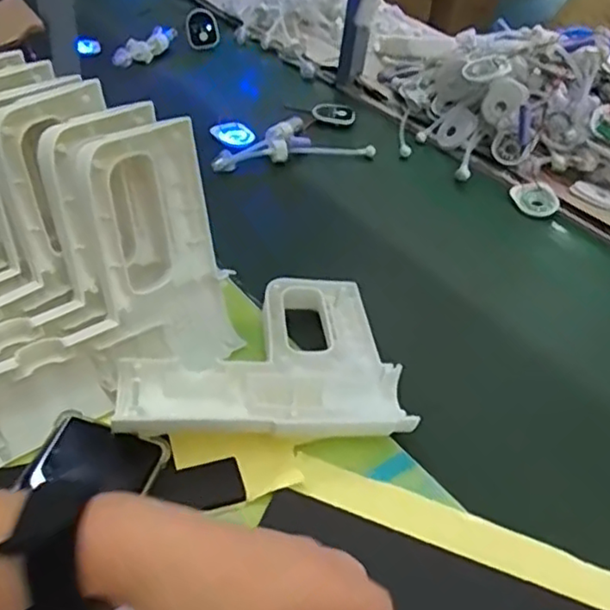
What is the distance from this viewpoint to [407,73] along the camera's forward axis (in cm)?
95.5

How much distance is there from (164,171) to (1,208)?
12.5 cm

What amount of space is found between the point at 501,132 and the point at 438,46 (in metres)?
0.204

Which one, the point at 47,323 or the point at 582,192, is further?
the point at 582,192

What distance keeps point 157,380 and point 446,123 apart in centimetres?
58.5

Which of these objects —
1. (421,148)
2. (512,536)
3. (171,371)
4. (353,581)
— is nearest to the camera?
(353,581)

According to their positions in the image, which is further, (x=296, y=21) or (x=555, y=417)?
(x=296, y=21)

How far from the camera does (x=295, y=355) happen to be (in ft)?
1.564

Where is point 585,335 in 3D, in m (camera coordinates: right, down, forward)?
(0.317, 0.035, 0.736)

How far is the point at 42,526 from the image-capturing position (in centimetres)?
23.8

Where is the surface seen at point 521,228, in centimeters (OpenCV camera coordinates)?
(25.7, -9.0, 76.9)

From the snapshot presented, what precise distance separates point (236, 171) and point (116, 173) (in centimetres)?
33.5

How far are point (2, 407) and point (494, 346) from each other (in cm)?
55.5

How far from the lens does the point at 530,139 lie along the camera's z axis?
805 mm

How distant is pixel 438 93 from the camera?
35.12 inches

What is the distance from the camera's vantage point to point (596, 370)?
730 mm

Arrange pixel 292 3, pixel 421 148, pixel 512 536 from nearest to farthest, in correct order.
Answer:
pixel 512 536
pixel 421 148
pixel 292 3

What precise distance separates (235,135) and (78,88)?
374 millimetres

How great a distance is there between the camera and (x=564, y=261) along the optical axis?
2.450 ft

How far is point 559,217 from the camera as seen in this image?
0.761 metres

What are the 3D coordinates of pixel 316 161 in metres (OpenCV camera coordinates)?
(0.015, -0.181, 0.814)

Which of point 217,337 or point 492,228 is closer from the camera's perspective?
point 217,337

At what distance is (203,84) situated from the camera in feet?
3.747
